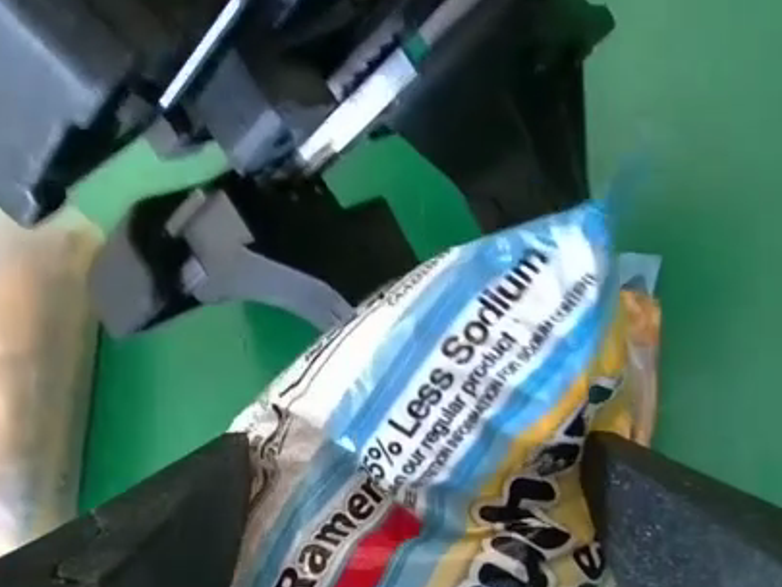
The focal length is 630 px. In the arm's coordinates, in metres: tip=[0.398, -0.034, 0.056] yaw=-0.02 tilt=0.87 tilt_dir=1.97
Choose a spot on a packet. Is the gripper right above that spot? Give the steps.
Packet: pixel (423, 586)
Where the gripper would land: (420, 462)
Gap right in the picture ≈ 0.000 m
Gap up in the picture ≈ -0.021 m
Picture right, in the arm's axes = (cos(yaw), sin(yaw)) = (cos(-0.02), sin(-0.02)) = (1.000, -0.020)
Picture up, in the arm's axes = (-sin(yaw), cos(yaw)) = (0.020, 1.000)
Move = gap right × picture right + gap up × picture up = 0.000 × (1.000, -0.020) + (-0.021) × (0.020, 1.000) = (0.000, -0.021) m
New position = tip + move = (0.398, -0.034) + (0.000, -0.021) = (0.398, -0.055) m
Length of the move = √(0.000² + (-0.021)²) = 0.021 m
Lined up (within 0.02 m)? 0.021 ≥ 0.02, so no
